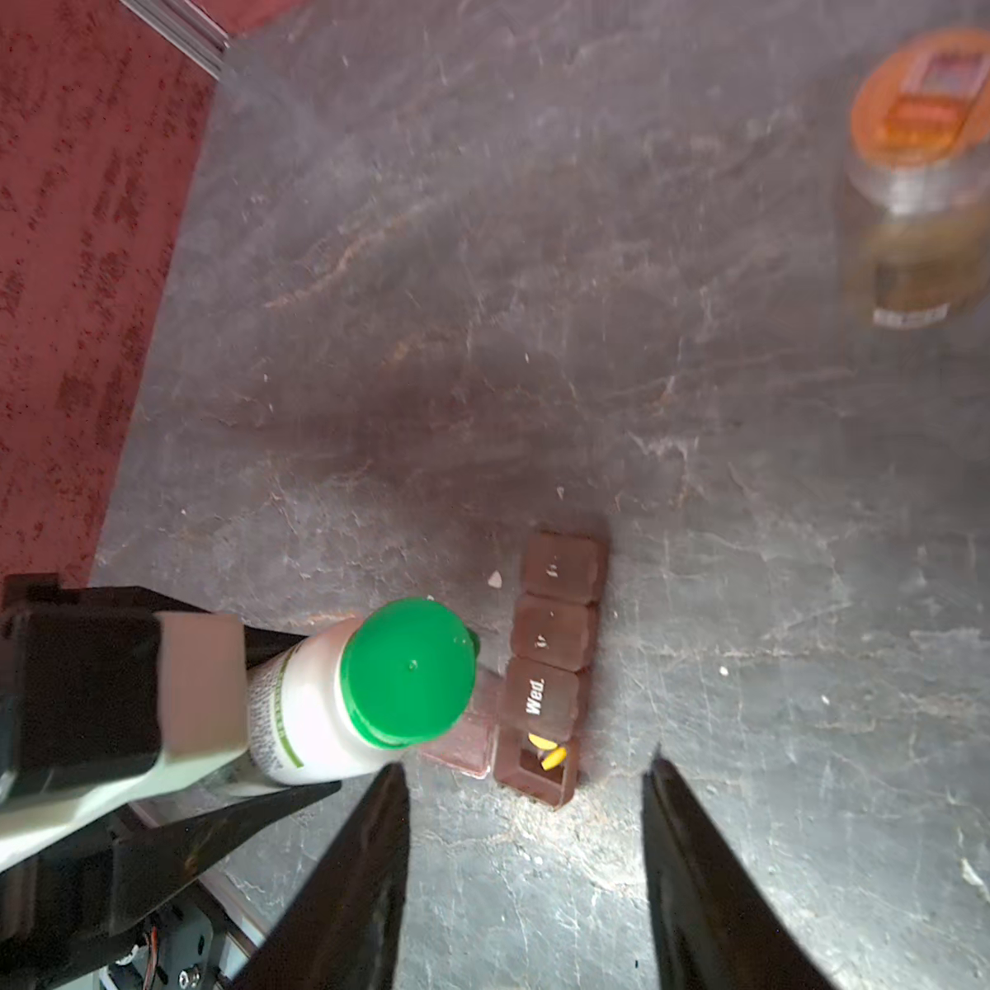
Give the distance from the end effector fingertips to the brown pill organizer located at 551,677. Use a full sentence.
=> The distance from the fingertips to the brown pill organizer located at 551,677 is 16.7 cm.
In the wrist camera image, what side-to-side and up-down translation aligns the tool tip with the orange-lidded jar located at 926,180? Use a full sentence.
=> The alignment correction needed for the orange-lidded jar located at 926,180 in the gripper's own frame is 11.4 cm right and 8.8 cm up.
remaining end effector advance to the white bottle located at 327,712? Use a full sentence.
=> Measured along the approach axis, the fingertips are short of the white bottle located at 327,712 by 6.8 cm.
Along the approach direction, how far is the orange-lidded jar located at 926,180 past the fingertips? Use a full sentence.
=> Along the gripper's pointing direction, the orange-lidded jar located at 926,180 lies ahead of the fingertips by 10.8 cm.
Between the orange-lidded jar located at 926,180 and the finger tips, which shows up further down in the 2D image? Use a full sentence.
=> The finger tips are further down in the 2D image.
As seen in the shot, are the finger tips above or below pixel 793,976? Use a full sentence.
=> In the shot, the finger tips are above pixel 793,976.
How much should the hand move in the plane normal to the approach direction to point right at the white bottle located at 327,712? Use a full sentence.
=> The in-plane displacement from the gripper axis to the white bottle located at 327,712 amounts to 6.0 cm left and 5.5 cm down.
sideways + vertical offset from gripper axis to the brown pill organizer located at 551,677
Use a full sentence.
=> Aligning the claw with the brown pill organizer located at 551,677 in the end effector's frame takes 1.7 cm right and 10.4 cm down.
